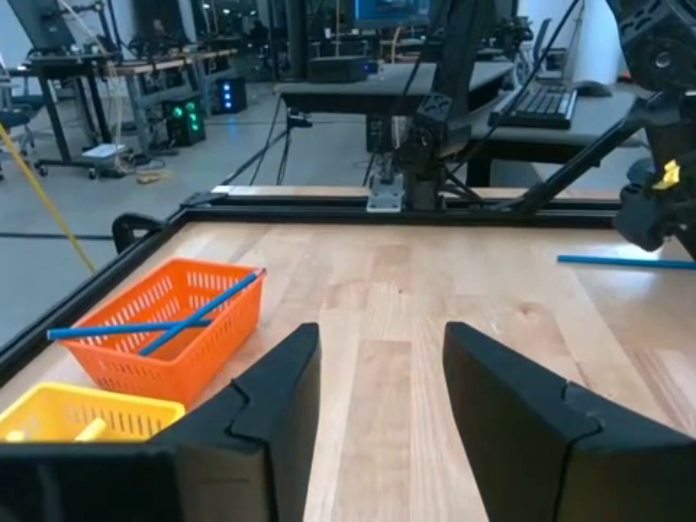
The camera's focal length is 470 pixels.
Prompt: How far into the scene is the spot at pixel 197,271, counting from the camera?
Response: 47.6 cm

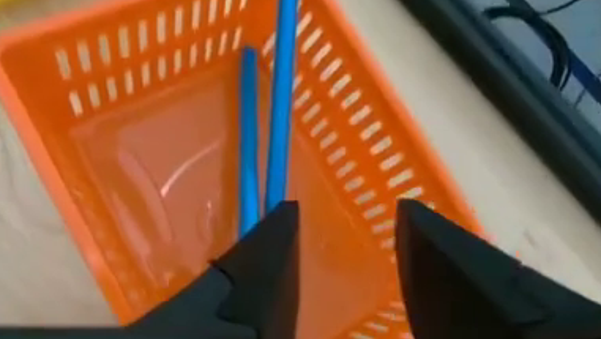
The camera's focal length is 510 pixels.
Prompt: How far into the scene is the spot at pixel 390,298, counting from the camera?
Response: 21.6 cm

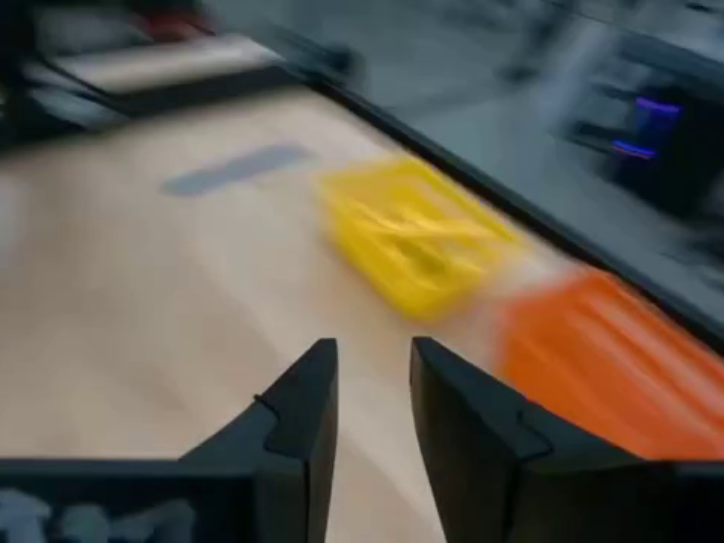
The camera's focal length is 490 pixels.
Prompt: How far into the scene is the spot at pixel 101,204, counting from the camera?
Response: 44.0 cm

